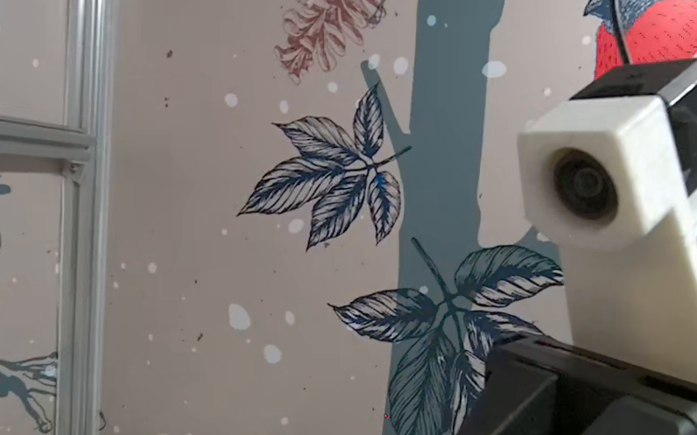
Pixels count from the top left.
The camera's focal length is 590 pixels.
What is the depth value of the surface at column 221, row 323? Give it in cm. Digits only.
76.3
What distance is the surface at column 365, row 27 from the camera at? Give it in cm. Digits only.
68.7
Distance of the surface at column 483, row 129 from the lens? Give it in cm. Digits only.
65.6
